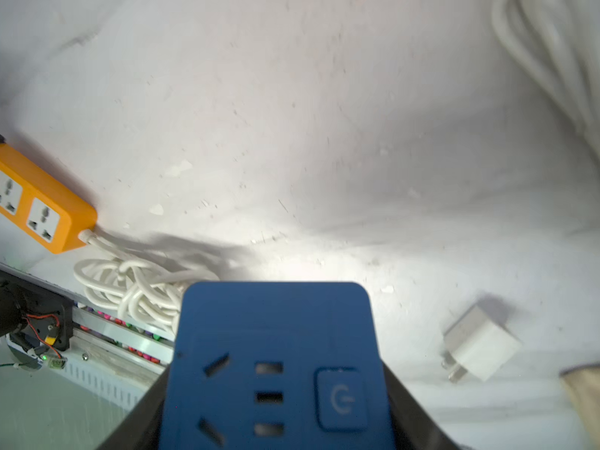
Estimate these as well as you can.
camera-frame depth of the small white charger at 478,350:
7.1 in
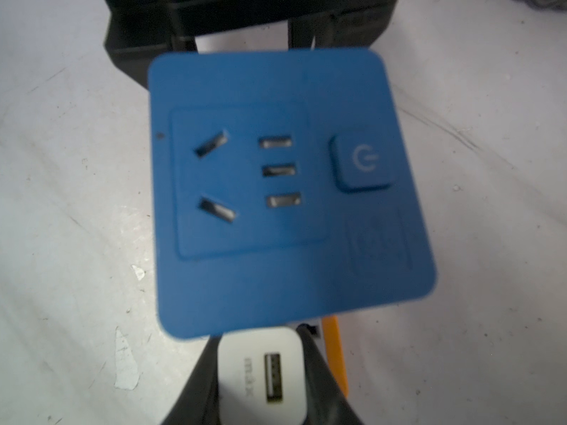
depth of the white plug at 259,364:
2.9 in
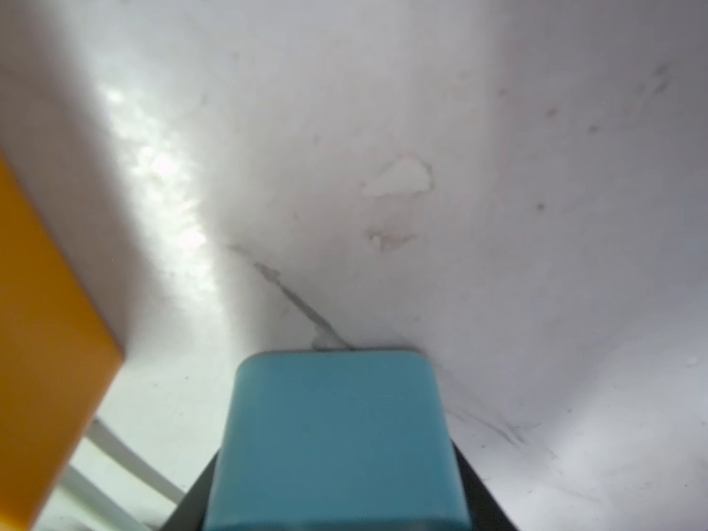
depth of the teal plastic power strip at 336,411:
2.6 in
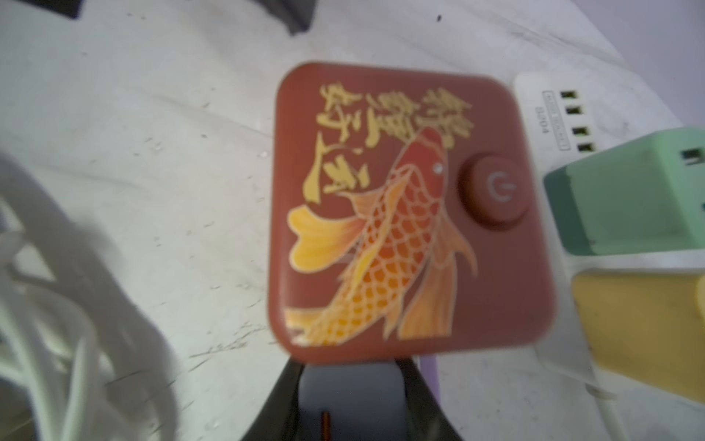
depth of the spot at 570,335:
4.8 in
